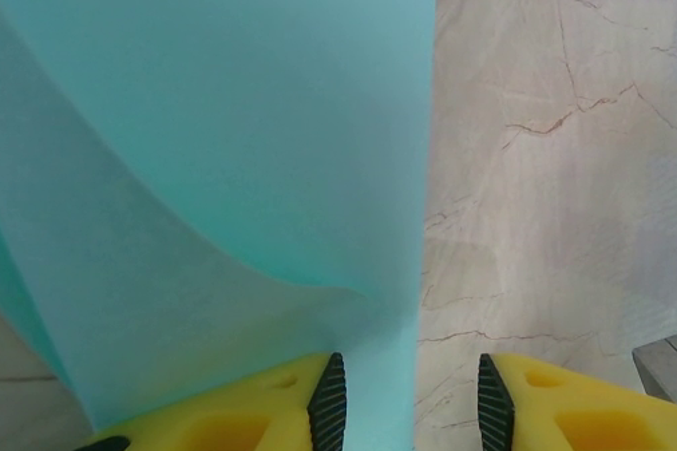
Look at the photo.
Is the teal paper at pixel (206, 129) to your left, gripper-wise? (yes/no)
yes
